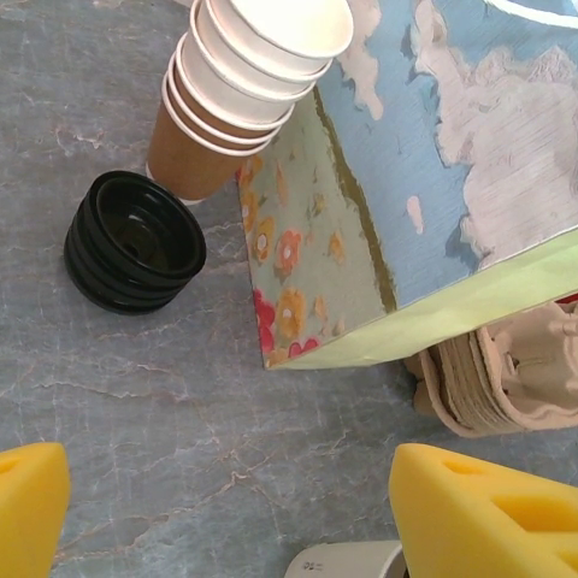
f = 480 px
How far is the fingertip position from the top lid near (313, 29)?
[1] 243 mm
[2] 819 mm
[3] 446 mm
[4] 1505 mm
1
